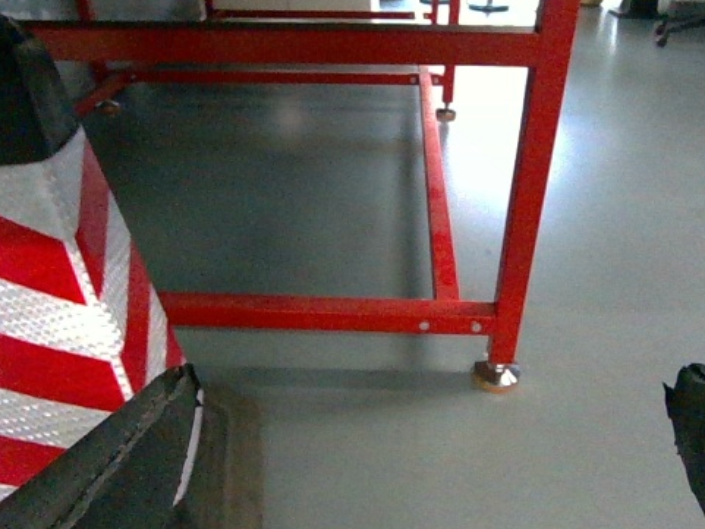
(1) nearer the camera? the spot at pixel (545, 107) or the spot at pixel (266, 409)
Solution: The spot at pixel (545, 107).
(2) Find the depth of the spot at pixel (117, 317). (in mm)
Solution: About 598 millimeters.
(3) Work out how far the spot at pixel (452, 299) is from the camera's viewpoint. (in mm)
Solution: About 948 millimeters.
